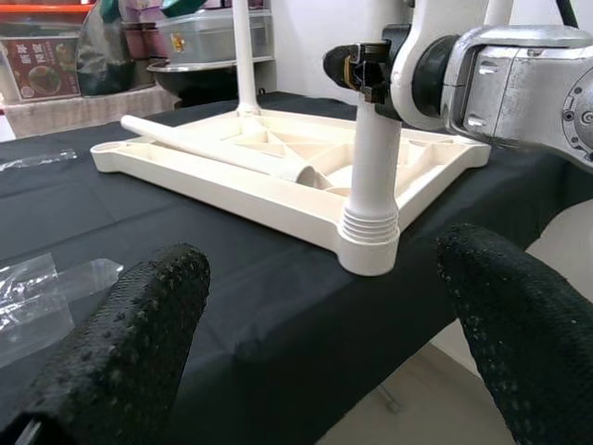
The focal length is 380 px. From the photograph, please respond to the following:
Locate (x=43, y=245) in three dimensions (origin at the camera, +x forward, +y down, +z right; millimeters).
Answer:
(396, 26, -275)

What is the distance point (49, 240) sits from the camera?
0.40 m

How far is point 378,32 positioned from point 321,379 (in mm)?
255

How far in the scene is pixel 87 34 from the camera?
1.17 metres

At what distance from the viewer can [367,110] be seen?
0.26m

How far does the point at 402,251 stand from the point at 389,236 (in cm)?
5.1

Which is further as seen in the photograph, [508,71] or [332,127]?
[332,127]

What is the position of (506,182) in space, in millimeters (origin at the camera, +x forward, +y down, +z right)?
(486, -50, 271)

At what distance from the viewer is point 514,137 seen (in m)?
0.18

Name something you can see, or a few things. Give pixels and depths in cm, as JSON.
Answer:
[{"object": "white plastic table leg", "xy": [372, 176], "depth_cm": 28.6}]

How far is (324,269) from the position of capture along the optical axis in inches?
13.31

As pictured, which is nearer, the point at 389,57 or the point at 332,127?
the point at 389,57

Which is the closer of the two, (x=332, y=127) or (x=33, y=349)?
(x=33, y=349)

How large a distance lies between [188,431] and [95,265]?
19.8cm

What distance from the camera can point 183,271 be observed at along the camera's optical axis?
0.08 m

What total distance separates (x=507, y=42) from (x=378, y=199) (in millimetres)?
142

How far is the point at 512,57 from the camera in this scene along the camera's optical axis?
17.4cm

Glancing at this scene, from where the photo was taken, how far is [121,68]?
1.28 metres
